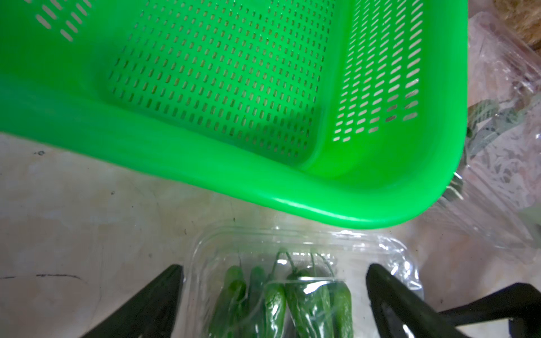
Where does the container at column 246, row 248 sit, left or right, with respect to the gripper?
left

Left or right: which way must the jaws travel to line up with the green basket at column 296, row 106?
right

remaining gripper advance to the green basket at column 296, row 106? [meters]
0.120 meters

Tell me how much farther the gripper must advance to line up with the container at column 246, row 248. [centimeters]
4.4 centimeters

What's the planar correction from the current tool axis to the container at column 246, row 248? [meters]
0.020 meters left, 0.033 meters down

